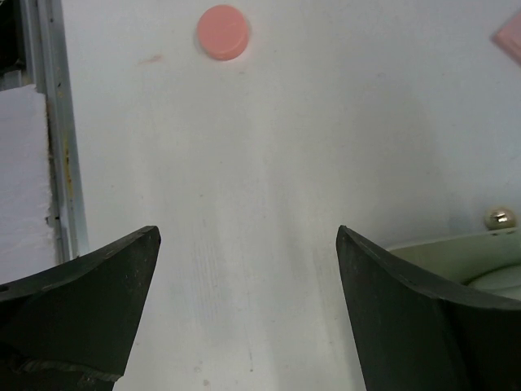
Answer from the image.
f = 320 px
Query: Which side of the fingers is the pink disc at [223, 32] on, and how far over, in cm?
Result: 3.6 left
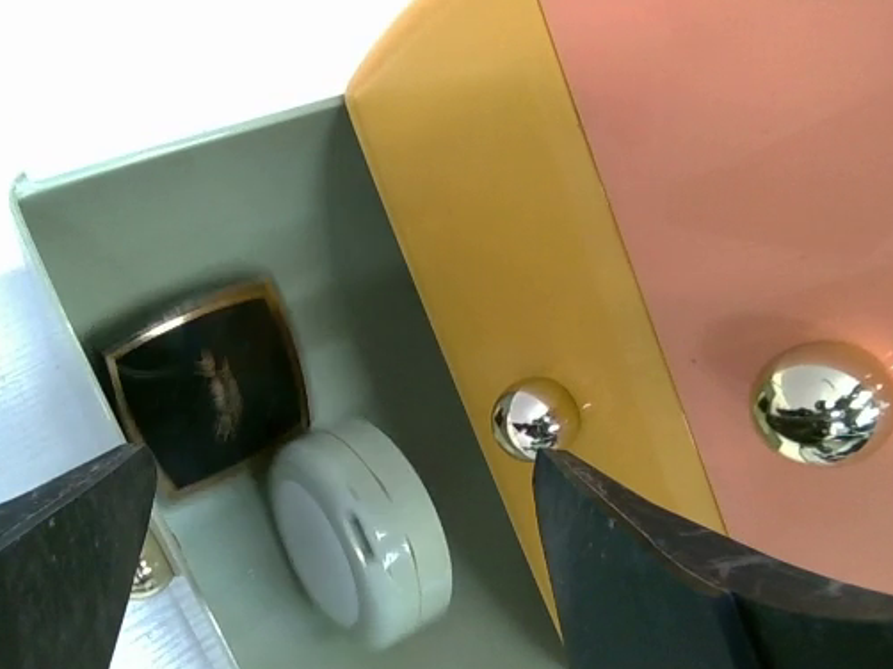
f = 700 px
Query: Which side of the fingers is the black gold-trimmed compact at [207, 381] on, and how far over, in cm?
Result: 4.7 left
